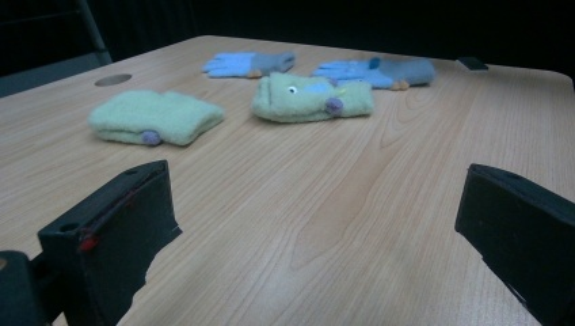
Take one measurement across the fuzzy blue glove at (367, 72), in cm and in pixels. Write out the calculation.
Actual span ≈ 13.5 cm
Endpoints: (315, 71), (434, 74)
Span in the image = √((434 − 315)² + (74 − 71)²) = 119 px
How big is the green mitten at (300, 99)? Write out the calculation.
Actual span ≈ 10.9 cm
Endpoints: (256, 94), (372, 107)
Span in the image = √((372 − 256)² + (107 − 94)²) = 117 px
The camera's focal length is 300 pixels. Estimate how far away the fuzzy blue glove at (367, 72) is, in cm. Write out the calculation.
Distance = focal length × actual span / span in the image = 300 × 13.5 / 119 = 34.0 cm
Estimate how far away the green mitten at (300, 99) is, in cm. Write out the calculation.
Distance = focal length × actual span / span in the image = 300 × 10.9 / 117 = 27.9 cm
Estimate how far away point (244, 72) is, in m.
0.380
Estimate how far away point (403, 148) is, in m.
0.231
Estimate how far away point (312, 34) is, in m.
0.570
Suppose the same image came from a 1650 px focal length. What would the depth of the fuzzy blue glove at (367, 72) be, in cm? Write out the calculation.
Distance = focal length × actual span / span in the image = 1650 × 13.5 / 119 = 187.2 cm
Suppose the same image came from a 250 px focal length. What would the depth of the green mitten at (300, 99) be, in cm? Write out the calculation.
Distance = focal length × actual span / span in the image = 250 × 10.9 / 117 = 23.3 cm
